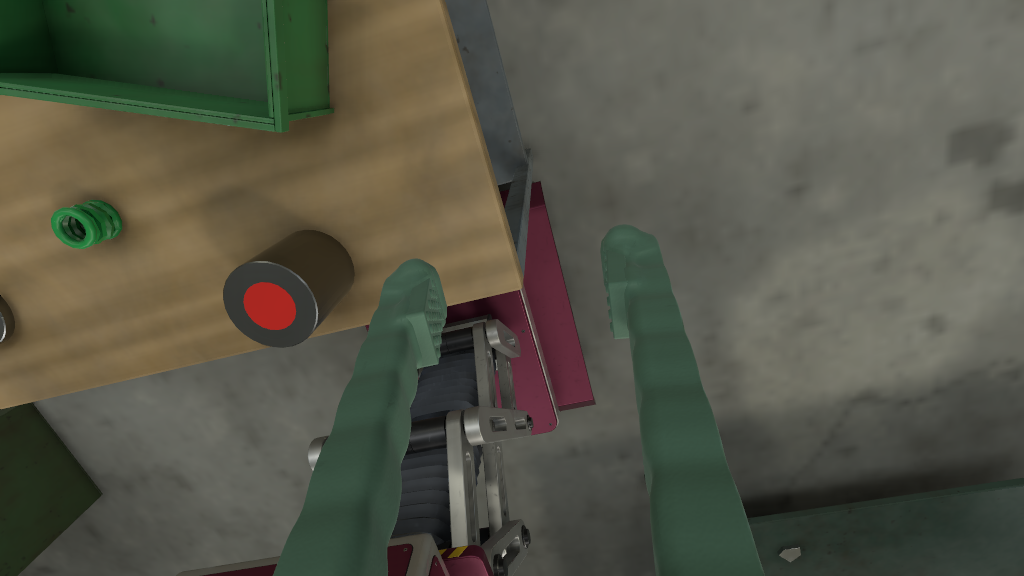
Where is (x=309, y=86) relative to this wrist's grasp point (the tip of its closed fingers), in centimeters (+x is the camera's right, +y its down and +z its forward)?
(-16.2, -15.4, 21.2)

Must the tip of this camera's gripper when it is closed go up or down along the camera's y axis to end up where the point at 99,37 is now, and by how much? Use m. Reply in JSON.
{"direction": "up", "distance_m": 0.207}

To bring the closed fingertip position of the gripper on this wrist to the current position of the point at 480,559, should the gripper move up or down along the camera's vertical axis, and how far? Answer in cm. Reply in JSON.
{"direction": "down", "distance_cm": 28.6}

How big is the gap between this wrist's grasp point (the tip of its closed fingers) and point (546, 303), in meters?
1.038

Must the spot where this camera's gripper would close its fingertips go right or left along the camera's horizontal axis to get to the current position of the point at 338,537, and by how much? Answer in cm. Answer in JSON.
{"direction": "left", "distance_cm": 2.9}

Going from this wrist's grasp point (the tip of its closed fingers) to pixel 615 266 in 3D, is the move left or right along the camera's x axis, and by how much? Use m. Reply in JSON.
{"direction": "right", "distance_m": 0.027}

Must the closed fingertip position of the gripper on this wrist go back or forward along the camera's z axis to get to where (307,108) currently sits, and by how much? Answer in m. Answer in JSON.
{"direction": "forward", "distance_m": 0.214}

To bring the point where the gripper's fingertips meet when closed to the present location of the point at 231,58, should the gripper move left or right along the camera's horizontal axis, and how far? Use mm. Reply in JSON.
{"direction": "left", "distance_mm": 240}

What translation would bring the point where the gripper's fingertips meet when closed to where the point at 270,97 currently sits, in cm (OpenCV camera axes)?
(-16.7, -12.6, 16.0)

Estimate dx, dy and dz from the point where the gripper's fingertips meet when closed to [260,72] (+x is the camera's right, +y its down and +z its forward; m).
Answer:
(-0.217, -0.180, 0.245)

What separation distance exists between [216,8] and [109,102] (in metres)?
0.122

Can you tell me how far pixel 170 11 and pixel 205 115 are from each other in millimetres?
141

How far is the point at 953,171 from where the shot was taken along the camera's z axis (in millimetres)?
1227

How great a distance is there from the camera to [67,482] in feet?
5.654

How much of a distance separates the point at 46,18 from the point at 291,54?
0.245 meters

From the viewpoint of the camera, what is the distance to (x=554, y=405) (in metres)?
1.253

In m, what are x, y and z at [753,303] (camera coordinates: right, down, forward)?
(0.685, 0.044, 1.394)

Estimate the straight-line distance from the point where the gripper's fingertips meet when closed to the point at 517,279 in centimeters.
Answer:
31.2

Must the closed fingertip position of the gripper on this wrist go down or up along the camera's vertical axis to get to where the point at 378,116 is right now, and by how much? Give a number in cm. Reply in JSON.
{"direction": "up", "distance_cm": 14.7}

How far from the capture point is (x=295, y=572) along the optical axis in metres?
0.069
